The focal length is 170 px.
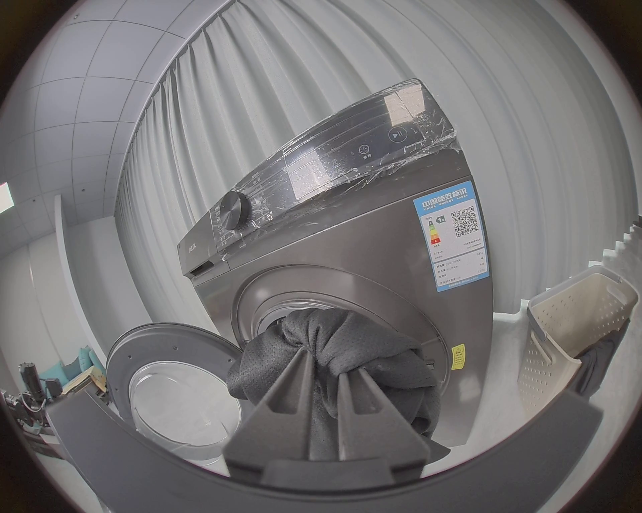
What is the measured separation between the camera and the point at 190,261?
351 mm

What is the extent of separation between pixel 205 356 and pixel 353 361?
419 mm

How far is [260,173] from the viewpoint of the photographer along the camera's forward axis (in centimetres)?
22.4

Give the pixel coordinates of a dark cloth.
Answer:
(594, 363)

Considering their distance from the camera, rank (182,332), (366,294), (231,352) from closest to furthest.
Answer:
1. (366,294)
2. (182,332)
3. (231,352)

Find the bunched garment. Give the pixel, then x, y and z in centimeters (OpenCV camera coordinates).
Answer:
(341, 341), at (0.9, 3.9, 7.3)

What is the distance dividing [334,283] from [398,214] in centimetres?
12.1

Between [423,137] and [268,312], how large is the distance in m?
0.342

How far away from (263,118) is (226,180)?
40.3cm

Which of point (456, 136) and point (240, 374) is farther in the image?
point (456, 136)

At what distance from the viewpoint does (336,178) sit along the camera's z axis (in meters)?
0.178

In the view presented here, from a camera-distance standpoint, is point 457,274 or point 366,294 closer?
point 457,274

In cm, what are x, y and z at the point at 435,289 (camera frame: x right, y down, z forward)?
(13.5, 4.0, 18.1)

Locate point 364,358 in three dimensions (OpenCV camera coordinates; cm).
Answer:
(1.9, 4.4, 6.7)

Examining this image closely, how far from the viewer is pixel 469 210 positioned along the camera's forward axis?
0.144m

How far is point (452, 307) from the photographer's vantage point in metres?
0.178

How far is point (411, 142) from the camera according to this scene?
14.0 centimetres

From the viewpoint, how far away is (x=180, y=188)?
1017 mm

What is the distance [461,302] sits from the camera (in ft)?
0.565
